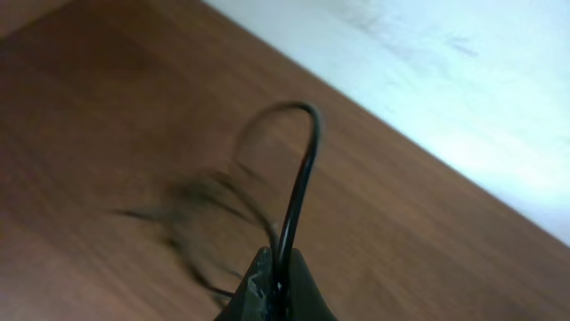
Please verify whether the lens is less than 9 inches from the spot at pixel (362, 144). no
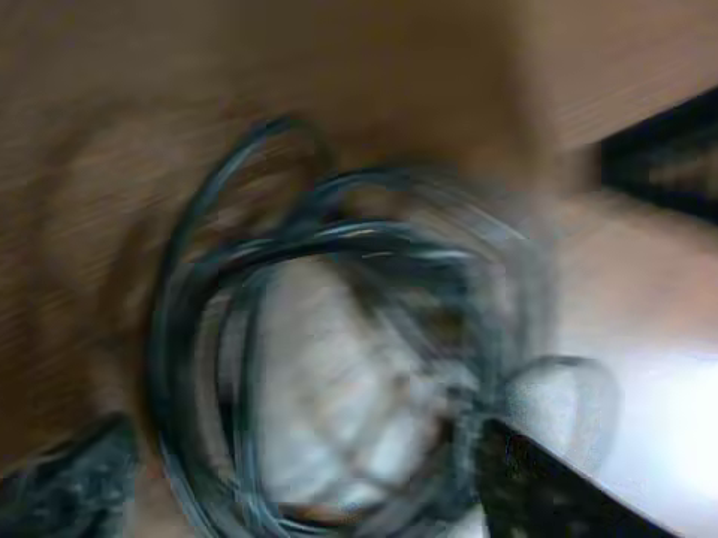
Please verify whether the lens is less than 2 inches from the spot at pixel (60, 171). no
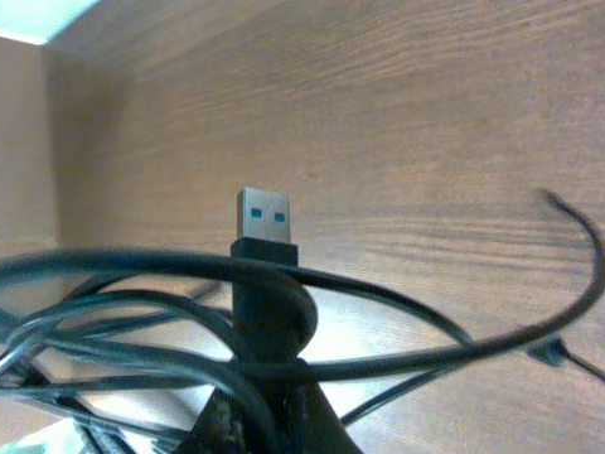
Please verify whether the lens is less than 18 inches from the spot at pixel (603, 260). yes
